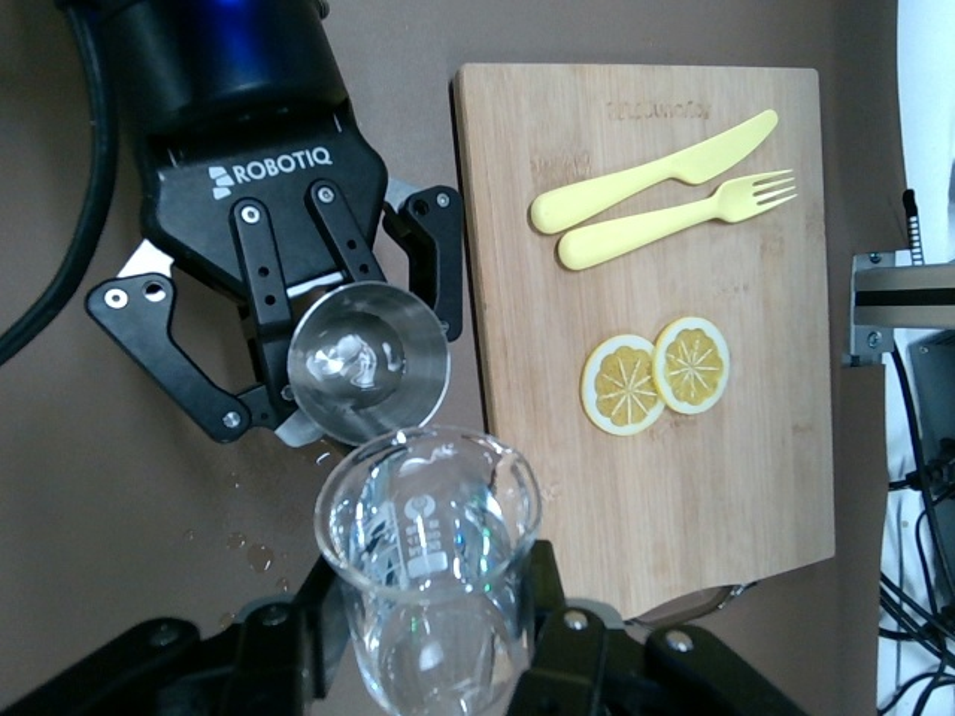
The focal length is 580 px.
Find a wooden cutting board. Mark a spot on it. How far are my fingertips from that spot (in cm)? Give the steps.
Where the fingertips would meet: at (443, 570), depth ~ 16.4 cm
Wooden cutting board: at (714, 498), depth ~ 36.5 cm
Ahead = object depth - fingertip depth = 36.5 - 16.4 = 20.1 cm
Right of the fingertips ~ 15.9 cm
Down from the fingertips ~ 2.8 cm
Straight-line distance = sqrt(ahead**2 + right**2 + down**2) = sqrt(20.1**2 + 15.9**2 + 2.8**2) = 25.8 cm
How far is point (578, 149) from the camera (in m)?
0.32
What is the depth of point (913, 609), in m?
0.44
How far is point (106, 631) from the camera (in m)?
0.29
